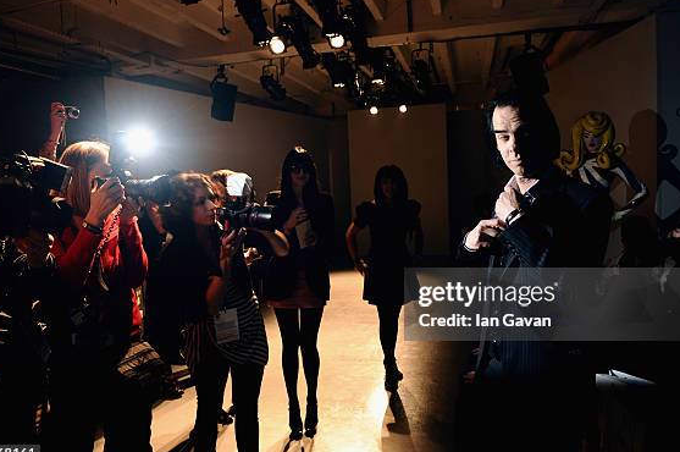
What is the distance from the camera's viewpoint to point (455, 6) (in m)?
4.69

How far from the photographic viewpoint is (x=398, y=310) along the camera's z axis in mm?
3146

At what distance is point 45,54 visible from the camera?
499 centimetres

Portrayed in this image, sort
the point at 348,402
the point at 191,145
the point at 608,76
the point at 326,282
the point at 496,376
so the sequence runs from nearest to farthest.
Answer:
the point at 496,376 < the point at 326,282 < the point at 348,402 < the point at 608,76 < the point at 191,145

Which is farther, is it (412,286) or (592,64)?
(592,64)

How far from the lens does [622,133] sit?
4.76 metres

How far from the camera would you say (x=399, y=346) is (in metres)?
4.03

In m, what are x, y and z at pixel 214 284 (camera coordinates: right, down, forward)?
(-0.47, 0.22, 1.78)

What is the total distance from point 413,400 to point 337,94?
7.69 m

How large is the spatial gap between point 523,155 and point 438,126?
308 inches

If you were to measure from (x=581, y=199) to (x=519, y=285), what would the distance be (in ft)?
0.93

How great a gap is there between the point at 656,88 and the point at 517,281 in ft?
12.7

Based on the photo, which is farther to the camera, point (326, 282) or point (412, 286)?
point (412, 286)

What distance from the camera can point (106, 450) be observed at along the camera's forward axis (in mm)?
1684

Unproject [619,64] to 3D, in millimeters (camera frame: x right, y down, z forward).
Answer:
(2801, -1621, 4805)

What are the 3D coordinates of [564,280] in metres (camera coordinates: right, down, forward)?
(0.61, 0.15, 1.30)

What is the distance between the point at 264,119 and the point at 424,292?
4.81m

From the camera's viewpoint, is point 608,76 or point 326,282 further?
point 608,76

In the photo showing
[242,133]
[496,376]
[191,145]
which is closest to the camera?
[496,376]

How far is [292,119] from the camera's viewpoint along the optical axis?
31.1 feet

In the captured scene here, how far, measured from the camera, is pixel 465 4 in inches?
184

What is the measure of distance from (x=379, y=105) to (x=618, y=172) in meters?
6.08

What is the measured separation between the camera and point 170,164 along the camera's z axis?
640cm
